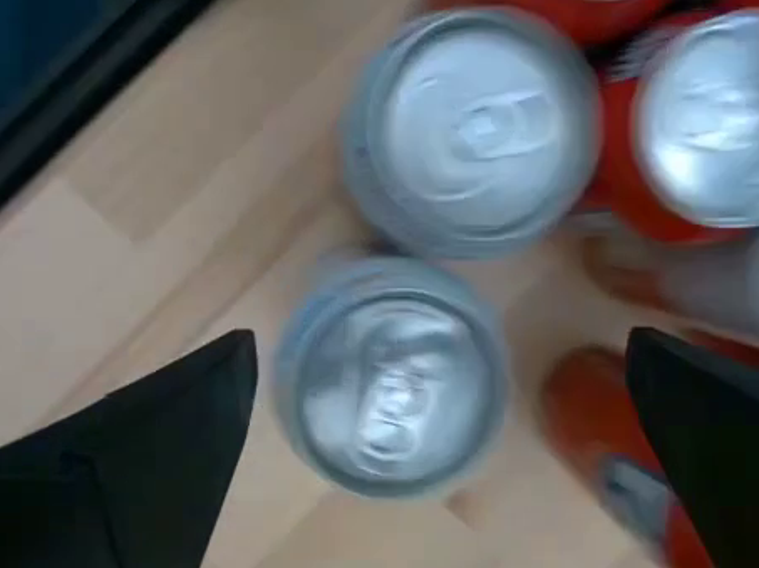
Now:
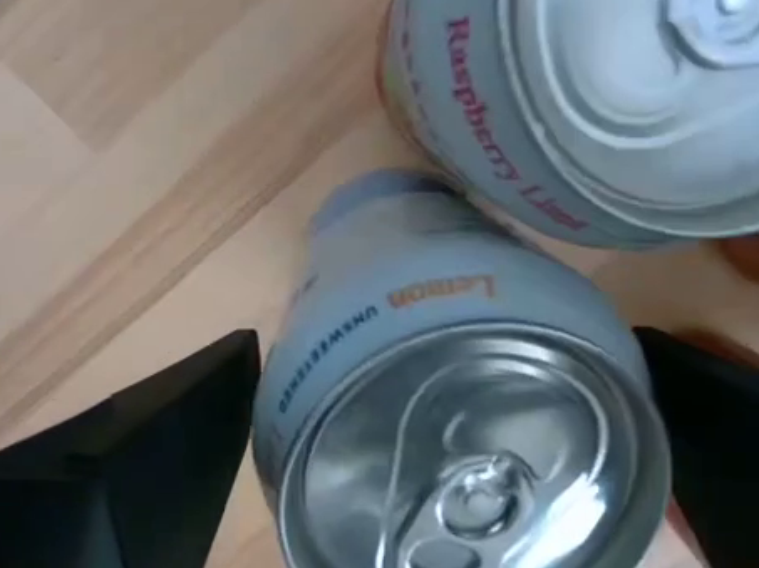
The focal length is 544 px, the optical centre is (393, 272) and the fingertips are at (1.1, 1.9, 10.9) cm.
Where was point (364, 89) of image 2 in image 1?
[327, 192]
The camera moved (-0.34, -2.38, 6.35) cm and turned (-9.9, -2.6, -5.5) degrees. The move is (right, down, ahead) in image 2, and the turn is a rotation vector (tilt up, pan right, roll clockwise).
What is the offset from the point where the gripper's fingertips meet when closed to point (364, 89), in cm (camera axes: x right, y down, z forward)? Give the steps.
In image 1: (327, 192)
Lens distortion: small
Without the rotation = (327, 192) rotated by (9.9, 2.6, 5.5) degrees = (363, 88)
Shift in x = 363 - 364 = -1 px, too small to triangulate
Depth by eye: about 17.1 cm
Right of the camera = (x - centre x) * depth / focal length = (364 - 393) * 17.1 / 544 = -0.9 cm
Down from the camera = (y - centre y) * depth / focal length = (89 - 272) * 17.1 / 544 = -5.8 cm
From the fingertips = (right, down, depth) - fingertips = (-0.9, -5.8, 17.1) - (1.1, 1.9, 10.9) = (-2.0, -7.7, 6.2) cm
If I closed now, would that point be between the fingertips? no
